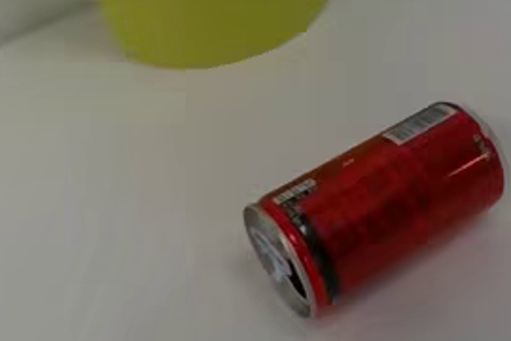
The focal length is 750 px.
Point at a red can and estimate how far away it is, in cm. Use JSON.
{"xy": [318, 239], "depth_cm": 28.2}
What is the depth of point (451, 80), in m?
0.425
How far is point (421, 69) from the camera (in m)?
0.439
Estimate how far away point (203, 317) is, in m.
0.320
